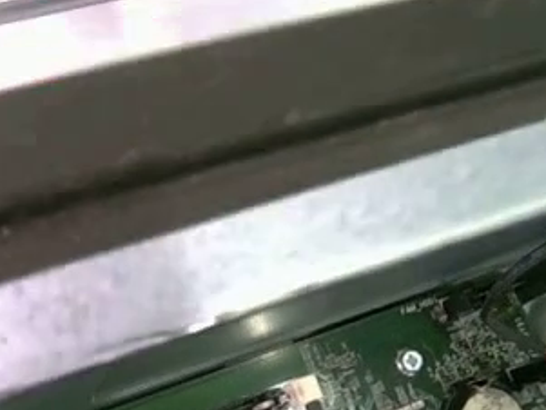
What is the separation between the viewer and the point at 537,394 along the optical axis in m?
0.222

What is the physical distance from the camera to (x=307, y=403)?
0.182 m

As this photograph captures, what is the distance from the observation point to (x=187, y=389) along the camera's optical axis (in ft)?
0.621

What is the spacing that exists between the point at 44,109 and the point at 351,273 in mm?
23

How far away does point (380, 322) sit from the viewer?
21.6 centimetres

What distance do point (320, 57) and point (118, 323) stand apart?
24 mm

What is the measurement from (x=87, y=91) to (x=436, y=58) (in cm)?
2.6

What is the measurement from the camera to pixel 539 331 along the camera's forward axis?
24.7 centimetres

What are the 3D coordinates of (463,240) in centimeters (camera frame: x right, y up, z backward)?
(1.4, -0.3, -5.4)

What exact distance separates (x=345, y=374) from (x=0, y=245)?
0.175 meters

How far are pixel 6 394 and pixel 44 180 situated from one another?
0.043 feet

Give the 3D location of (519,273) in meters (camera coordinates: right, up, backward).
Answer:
(0.076, -0.022, -0.233)

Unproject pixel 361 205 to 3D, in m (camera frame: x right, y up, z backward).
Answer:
(0.006, 0.000, -0.051)

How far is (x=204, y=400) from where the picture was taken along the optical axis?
0.621 ft

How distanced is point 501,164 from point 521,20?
12mm

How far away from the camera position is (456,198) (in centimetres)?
5.4

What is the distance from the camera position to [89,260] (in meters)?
0.043

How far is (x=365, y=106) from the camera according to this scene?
0.052 m
